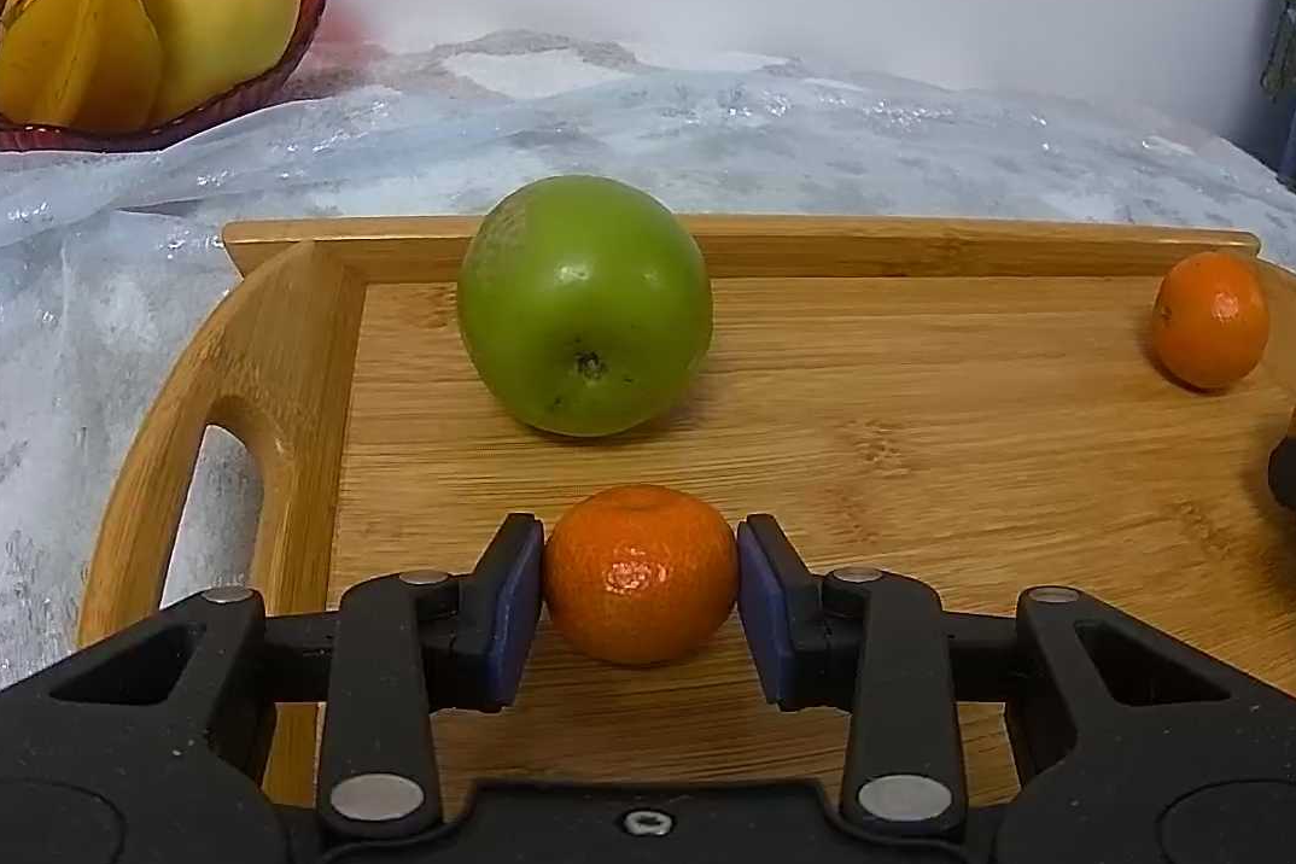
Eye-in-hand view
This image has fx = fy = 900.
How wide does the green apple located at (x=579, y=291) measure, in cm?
approximately 5.5 centimetres

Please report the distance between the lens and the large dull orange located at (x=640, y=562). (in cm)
approximately 14.0 centimetres

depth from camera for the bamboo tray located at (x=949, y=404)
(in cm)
approximately 23.6 centimetres

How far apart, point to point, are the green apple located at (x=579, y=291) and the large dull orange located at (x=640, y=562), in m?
approximately 0.066 metres

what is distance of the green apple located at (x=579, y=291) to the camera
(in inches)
approximately 7.3 inches

